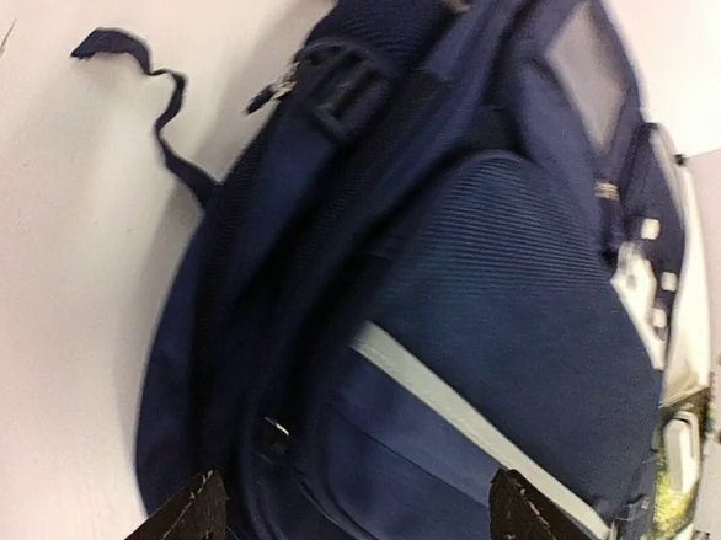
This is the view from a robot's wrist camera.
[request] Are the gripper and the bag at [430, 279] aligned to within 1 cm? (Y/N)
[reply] N
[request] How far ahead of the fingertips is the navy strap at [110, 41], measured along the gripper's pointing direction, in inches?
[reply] about 6.0 in
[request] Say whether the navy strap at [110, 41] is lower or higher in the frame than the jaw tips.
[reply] higher
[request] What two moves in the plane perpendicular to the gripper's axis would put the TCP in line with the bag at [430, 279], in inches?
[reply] right by 0.9 in, then up by 1.0 in
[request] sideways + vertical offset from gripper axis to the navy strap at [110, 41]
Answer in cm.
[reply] left by 14.0 cm, then up by 12.9 cm
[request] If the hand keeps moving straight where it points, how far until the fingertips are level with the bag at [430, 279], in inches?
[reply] about 2.6 in
